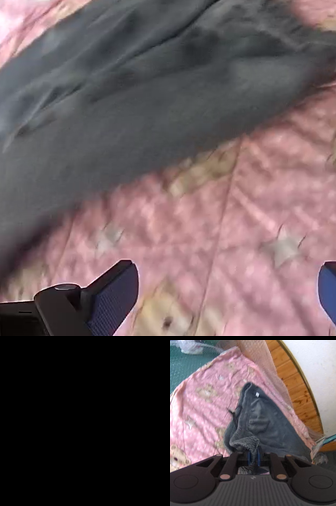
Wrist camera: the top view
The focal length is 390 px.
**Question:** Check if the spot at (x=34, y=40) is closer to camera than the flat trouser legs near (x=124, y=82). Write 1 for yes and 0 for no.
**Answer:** 0

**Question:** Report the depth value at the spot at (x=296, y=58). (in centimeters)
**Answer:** 30.7 centimeters

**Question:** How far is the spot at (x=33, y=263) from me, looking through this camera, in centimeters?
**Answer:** 30.9 centimeters

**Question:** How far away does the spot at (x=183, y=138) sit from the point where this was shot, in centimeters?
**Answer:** 31.3 centimeters

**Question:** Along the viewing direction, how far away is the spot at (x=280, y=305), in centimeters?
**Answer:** 22.2 centimeters

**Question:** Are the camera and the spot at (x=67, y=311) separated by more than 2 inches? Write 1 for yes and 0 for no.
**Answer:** 1

